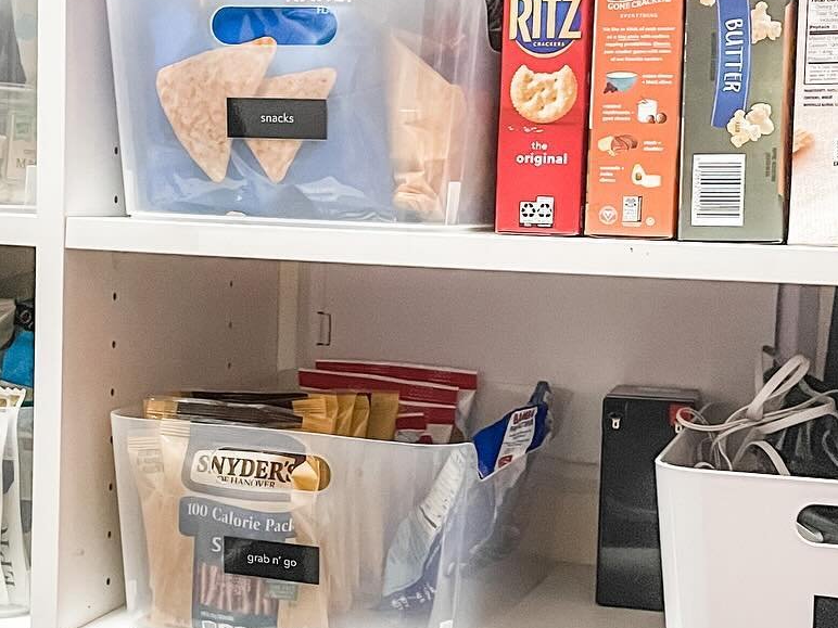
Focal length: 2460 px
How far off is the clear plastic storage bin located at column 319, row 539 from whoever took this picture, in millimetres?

1300mm.

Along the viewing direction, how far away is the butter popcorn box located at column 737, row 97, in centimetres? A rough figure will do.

123cm.

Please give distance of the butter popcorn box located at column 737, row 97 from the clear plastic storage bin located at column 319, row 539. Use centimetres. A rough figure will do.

32cm.

